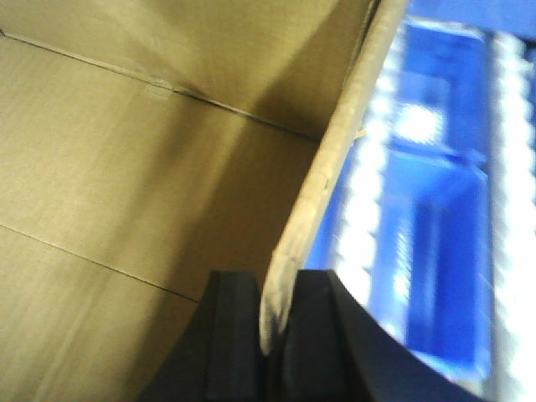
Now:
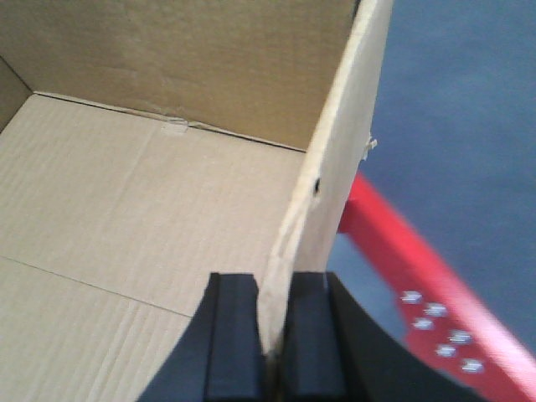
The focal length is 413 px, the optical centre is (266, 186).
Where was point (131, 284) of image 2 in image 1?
[106, 249]
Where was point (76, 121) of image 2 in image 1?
[50, 70]
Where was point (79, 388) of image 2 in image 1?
[47, 352]
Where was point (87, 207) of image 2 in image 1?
[60, 164]
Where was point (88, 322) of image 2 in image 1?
[58, 286]
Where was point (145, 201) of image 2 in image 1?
[123, 163]
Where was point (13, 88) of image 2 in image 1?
out of view
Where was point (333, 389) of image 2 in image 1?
on the gripper
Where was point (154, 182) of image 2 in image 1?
[134, 143]
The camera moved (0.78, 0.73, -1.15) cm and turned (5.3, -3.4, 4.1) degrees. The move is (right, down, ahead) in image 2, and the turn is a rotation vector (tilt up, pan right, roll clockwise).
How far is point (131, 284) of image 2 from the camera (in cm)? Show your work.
Match in image 1: (106, 249)
Lens distortion: small
Without the rotation = (106, 249) rotated by (-5.3, 3.4, -4.1) degrees = (137, 298)
Shift in y = 298 - 284 = 14 px
Pixels from centre = 298 - 186 = 112 px
Depth = (focal length * move down - pixels from centre * move ahead) / shift = (413 * 0.73 - 112 * (-1.15)) / 14 = (301.49 - (-128.8)) / 14 = 430.29 / 14 = 30.7 cm
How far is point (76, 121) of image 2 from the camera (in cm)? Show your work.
Match in image 1: (50, 70)
Lens distortion: small
Without the rotation = (50, 70) rotated by (-5.3, 3.4, -4.1) degrees = (78, 127)
Shift in y = 127 - 121 = 6 px, too small to triangulate
Depth by eye ~ 37.6 cm
